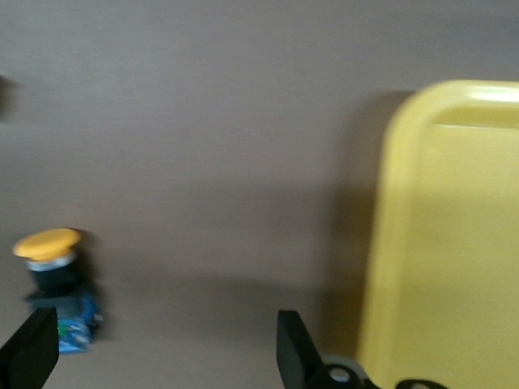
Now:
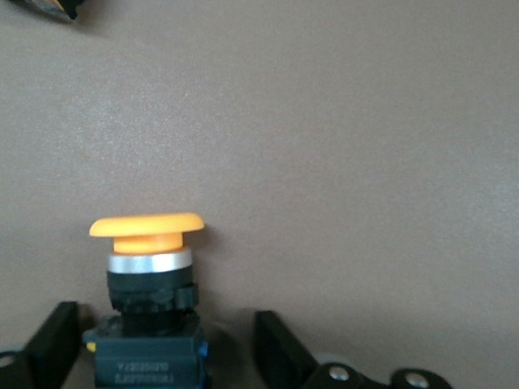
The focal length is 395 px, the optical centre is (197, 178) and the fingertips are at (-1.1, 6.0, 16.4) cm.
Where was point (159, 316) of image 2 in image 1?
[59, 287]
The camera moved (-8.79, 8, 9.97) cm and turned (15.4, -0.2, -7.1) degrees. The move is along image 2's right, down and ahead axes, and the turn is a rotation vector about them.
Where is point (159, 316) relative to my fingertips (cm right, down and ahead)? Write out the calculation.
Same point in image 1: (59, 287)
Lens distortion: small
Corrected for the turn = (59, 287) rotated by (-15.4, 0.2, 7.1) degrees = (24, 392)
Shift in x = 24 - 159 = -135 px
Pixels from centre = 24 - 197 = -173 px
Depth = (focal length × move right - pixels from centre × move ahead) / shift = (395 × (-8.79) - (-173) × 9.97) / (-135) = (-3472.05 - (-1724.81)) / (-135) = -1747.24 / (-135) = 12.9 cm
Right of the camera = (x - centre x) × depth / focal length = (159 - 197) × 12.9 / 395 = -1.2 cm
Down from the camera = (y - centre y) × depth / focal length = (316 - 178) × 12.9 / 395 = 4.5 cm
From the fingertips = (right, down, depth) - fingertips = (-1.2, 4.5, 12.9) - (-1.1, 6.0, 16.4) = (-0.1, -1.5, -3.5) cm
Between the fingers? maybe
